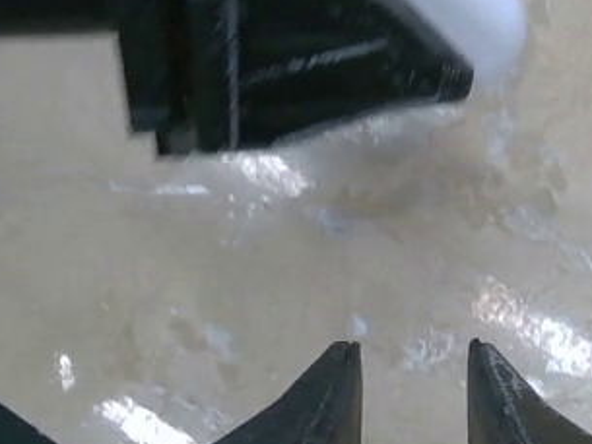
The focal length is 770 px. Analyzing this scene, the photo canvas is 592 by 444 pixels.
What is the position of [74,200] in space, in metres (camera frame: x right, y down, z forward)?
(-0.097, -0.009, 0.363)

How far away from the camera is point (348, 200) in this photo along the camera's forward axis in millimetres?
335

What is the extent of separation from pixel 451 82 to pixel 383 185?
105 mm

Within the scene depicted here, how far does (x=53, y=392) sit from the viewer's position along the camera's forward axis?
340 mm

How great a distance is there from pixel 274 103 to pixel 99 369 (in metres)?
0.173

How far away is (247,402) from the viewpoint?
32.1 cm

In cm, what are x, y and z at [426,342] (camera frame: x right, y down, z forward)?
(5.4, 5.0, 31.1)

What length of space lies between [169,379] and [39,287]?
73mm

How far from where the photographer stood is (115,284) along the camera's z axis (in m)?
0.348

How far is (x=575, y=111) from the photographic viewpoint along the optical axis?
1.062 ft

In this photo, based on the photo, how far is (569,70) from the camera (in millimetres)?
329

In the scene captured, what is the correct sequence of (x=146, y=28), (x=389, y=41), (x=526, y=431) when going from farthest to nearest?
(x=389, y=41)
(x=146, y=28)
(x=526, y=431)

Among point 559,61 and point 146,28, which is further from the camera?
point 559,61

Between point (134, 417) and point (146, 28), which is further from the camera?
point (134, 417)

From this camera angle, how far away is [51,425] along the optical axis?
0.336 meters

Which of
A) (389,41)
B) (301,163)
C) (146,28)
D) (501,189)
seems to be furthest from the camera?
(301,163)

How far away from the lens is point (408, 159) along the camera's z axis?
334 millimetres

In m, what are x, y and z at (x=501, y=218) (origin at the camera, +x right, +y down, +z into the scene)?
(0.088, -0.002, 0.318)

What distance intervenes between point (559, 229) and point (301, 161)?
11.7 centimetres

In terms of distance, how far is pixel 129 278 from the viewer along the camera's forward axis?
0.347 meters

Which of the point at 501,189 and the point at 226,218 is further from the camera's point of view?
the point at 226,218

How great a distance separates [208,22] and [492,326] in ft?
0.595

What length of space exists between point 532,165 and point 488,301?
0.206ft
